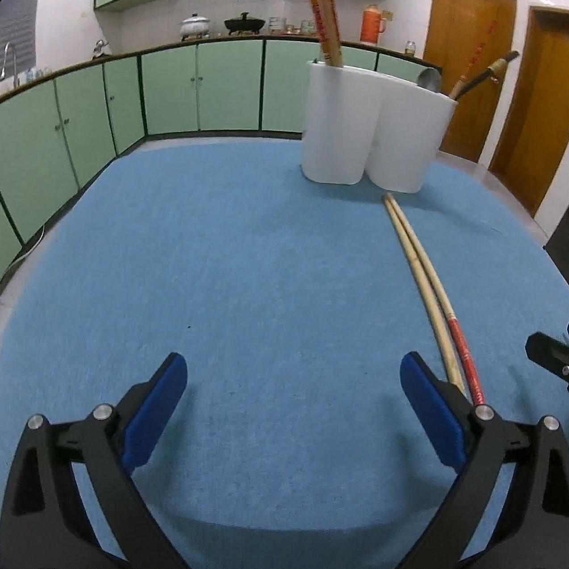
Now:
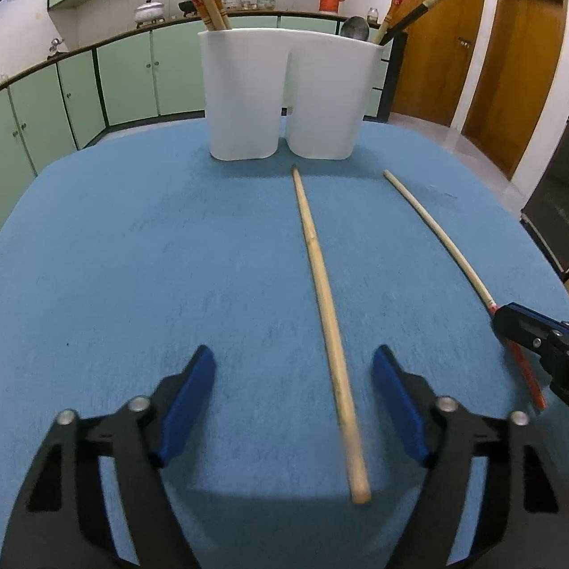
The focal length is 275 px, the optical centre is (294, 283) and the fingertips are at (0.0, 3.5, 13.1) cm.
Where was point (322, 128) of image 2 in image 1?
[401, 165]
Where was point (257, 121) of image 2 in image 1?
[351, 152]
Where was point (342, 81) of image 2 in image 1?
[423, 127]
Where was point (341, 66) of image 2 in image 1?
[423, 114]
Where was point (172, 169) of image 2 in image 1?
[271, 182]
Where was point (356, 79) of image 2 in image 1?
[434, 126]
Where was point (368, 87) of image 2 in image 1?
[442, 134]
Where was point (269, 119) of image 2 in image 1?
[361, 151]
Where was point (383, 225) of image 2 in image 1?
[455, 251]
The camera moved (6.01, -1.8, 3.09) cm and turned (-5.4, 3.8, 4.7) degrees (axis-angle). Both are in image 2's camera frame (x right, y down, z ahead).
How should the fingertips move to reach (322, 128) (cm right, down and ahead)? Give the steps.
Same point in image 1: (401, 165)
Lens distortion: too large to triangulate
Depth by eye ≈ 22.1 cm
Right of the camera ≈ 2.6 cm
Down from the camera ≈ -14.0 cm
Offset = (right, down, depth) - fingertips = (2.6, -14.0, 22.1) - (0.0, 3.5, 13.1) = (2.6, -17.5, 9.0) cm
If I closed now, would that point be between the fingertips? no
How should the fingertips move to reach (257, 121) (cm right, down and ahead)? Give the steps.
Same point in image 1: (351, 152)
Lens distortion: too large to triangulate
Depth by eye ≈ 20.7 cm
Right of the camera ≈ -3.2 cm
Down from the camera ≈ -13.9 cm
Offset = (right, down, depth) - fingertips = (-3.2, -13.9, 20.7) - (0.0, 3.5, 13.1) = (-3.2, -17.4, 7.6) cm
If I closed now, would that point be between the fingertips? no
